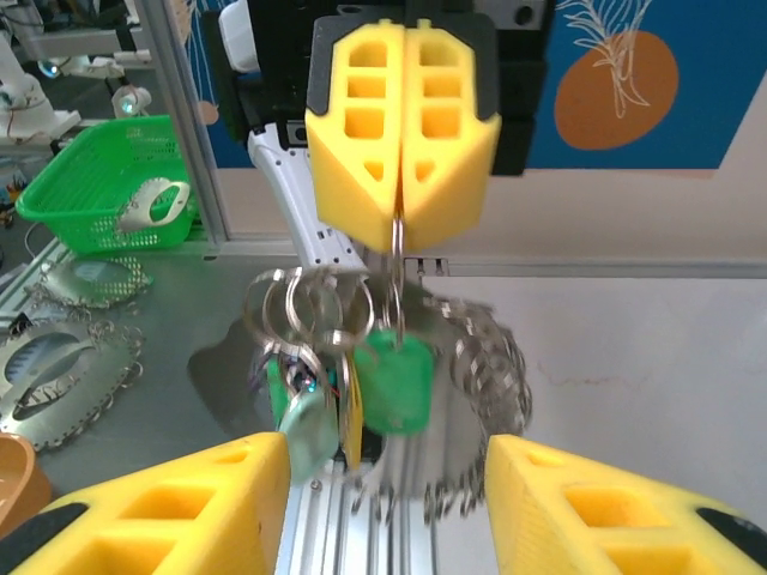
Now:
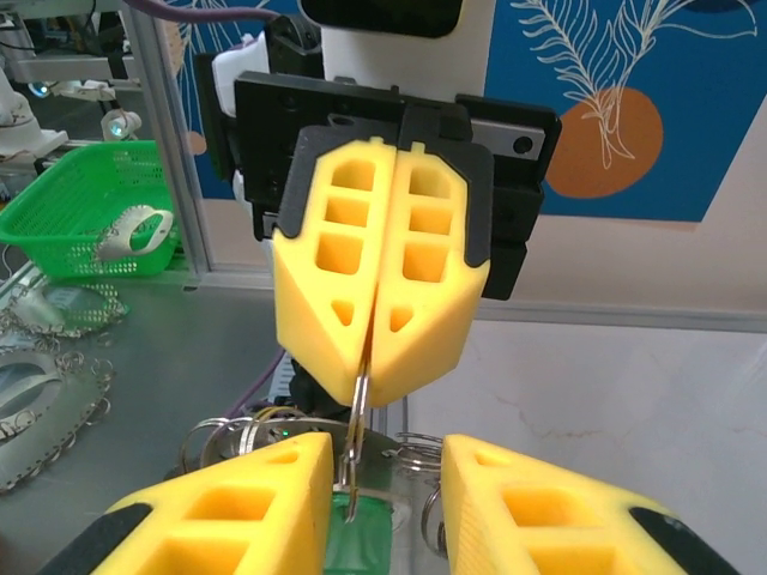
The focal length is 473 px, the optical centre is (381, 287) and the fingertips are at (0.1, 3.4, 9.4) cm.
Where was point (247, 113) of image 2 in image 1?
[263, 19]
